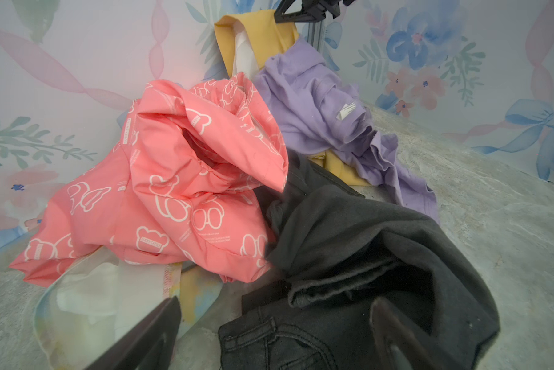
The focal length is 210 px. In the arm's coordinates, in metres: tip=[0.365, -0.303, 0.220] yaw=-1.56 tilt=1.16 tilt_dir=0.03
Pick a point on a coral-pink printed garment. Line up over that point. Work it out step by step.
Coral-pink printed garment: pixel (164, 202)
Going straight down, the gripper lands at: (277, 341)
Offset right in the image: about -0.108 m
Offset up in the image: about 0.098 m
Image right, in the arm's axes = (cos(yaw), sin(yaw)) = (cos(-1.56), sin(-1.56)) = (0.011, -1.000)
Image up, in the arm's axes = (-sin(yaw), cos(yaw)) = (1.000, 0.011)
Move = offset right * image right + offset up * image up = -0.108 * (0.011, -1.000) + 0.098 * (1.000, 0.011) = (0.097, 0.109) m
Target = tip + move = (0.365, -0.303) + (0.097, 0.109) = (0.462, -0.194) m
Distance to move = sqrt(0.097^2 + 0.109^2) = 0.146 m
Lined up already (within 0.02 m)? 0.146 >= 0.02, so no
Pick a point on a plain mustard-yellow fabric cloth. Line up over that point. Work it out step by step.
Plain mustard-yellow fabric cloth: pixel (272, 36)
Going straight down, the gripper lands at: (277, 341)
Offset right in the image: about -0.002 m
Offset up in the image: about 0.434 m
Image right, in the arm's axes = (cos(yaw), sin(yaw)) = (cos(-1.56), sin(-1.56)) = (0.011, -1.000)
Image up, in the arm's axes = (-sin(yaw), cos(yaw)) = (1.000, 0.011)
Move = offset right * image right + offset up * image up = -0.002 * (0.011, -1.000) + 0.434 * (1.000, 0.011) = (0.434, 0.007) m
Target = tip + move = (0.365, -0.303) + (0.434, 0.007) = (0.799, -0.296) m
Distance to move = sqrt(0.434^2 + 0.007^2) = 0.434 m
Lined up already (within 0.02 m)? 0.434 >= 0.02, so no
